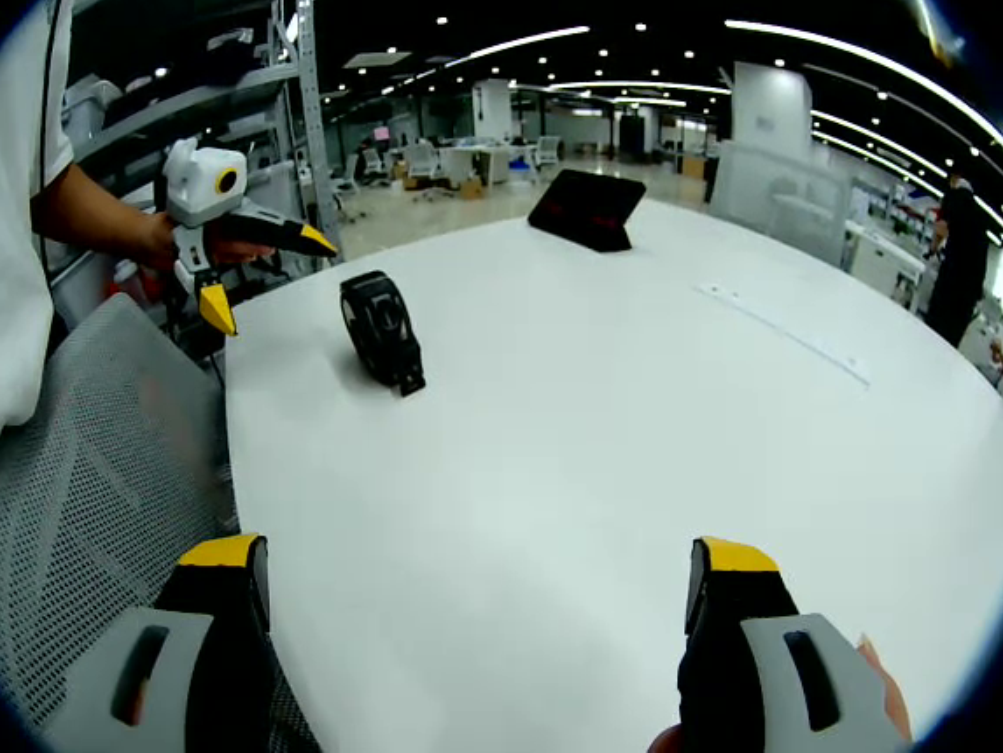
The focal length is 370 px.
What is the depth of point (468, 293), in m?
0.448
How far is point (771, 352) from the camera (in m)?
0.323
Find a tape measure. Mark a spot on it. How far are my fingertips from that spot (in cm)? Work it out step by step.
Where the fingertips would meet: pixel (491, 525), depth ≈ 12.5 cm
Tape measure: pixel (375, 314), depth ≈ 29.0 cm
Forward = object depth − fingertip depth = 29.0 − 12.5 = 16.5 cm
Right of the fingertips ≈ -8.9 cm
Down from the fingertips ≈ -9.6 cm
Total distance = √(forward² + right² + down²) = √(16.5² + (-8.9)² + (-9.6)²) = 21.1 cm
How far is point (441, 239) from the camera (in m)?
0.642
